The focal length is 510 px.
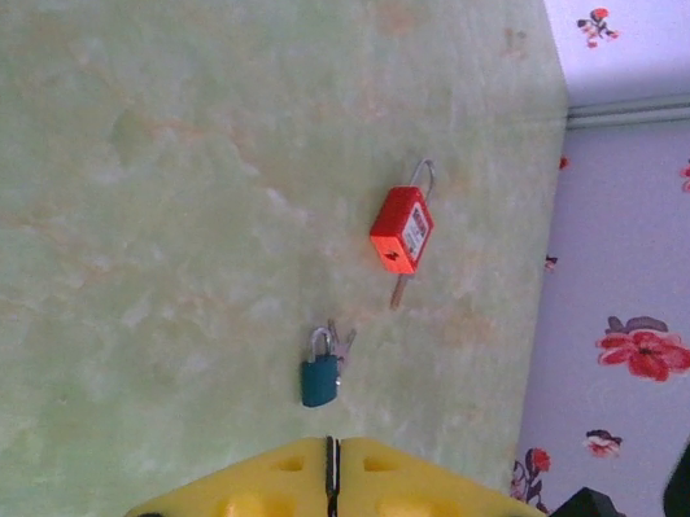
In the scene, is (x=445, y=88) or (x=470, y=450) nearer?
(x=445, y=88)

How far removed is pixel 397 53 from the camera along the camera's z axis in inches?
13.77

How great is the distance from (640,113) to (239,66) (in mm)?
752

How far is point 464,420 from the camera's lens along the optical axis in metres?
0.503

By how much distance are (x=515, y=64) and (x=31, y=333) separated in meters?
0.562

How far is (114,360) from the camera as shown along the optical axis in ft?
0.603

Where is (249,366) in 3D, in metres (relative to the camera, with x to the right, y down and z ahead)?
(-0.046, 0.052, 0.244)

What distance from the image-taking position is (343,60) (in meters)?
0.296

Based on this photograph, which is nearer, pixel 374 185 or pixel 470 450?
pixel 374 185

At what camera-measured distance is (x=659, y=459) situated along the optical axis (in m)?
0.647

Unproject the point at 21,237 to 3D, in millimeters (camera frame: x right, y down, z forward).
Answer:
(-101, -7, 155)

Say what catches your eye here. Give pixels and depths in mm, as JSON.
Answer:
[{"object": "small teal padlock", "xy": [319, 381], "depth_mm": 277}, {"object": "key", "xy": [397, 294], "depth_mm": 368}, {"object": "red padlock", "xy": [402, 228], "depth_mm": 325}]

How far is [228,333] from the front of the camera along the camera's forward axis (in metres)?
0.231

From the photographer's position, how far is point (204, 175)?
21.6 centimetres

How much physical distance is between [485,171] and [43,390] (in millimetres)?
442

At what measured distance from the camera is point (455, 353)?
472 millimetres

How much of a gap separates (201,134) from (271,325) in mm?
99

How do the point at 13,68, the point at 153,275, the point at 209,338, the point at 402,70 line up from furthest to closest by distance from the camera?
the point at 402,70 → the point at 209,338 → the point at 153,275 → the point at 13,68
